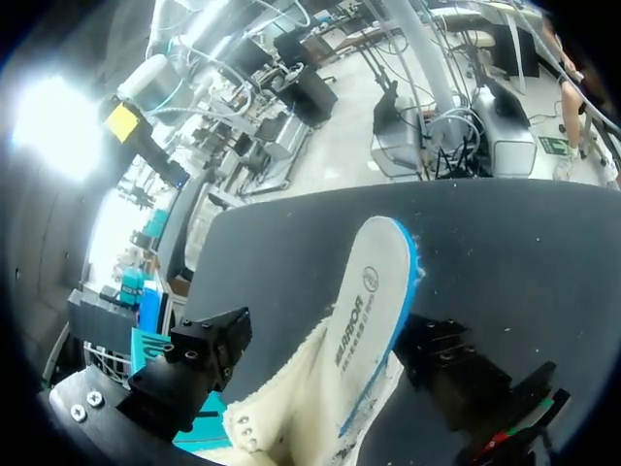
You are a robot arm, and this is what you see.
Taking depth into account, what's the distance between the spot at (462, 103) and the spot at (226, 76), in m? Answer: 2.061
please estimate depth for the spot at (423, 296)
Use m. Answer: 0.151
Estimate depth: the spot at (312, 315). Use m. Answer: 0.214
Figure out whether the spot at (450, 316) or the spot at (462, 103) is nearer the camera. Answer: spot at (450, 316)
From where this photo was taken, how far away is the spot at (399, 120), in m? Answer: 0.795
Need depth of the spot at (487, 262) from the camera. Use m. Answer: 0.123
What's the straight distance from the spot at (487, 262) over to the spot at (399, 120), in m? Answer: 0.921
